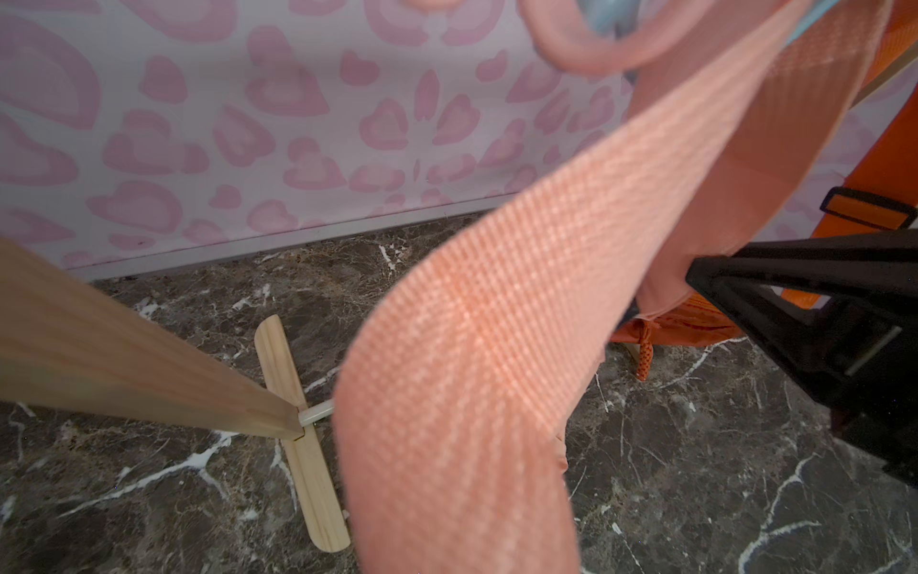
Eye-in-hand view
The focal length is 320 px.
### How far is the wooden post at x=87, y=357 from the tool's pointing line, up or down, in the wrist camera image?
up by 4.0cm

### Which way to the wooden post at x=87, y=357 from the tool tip, left or right?
left

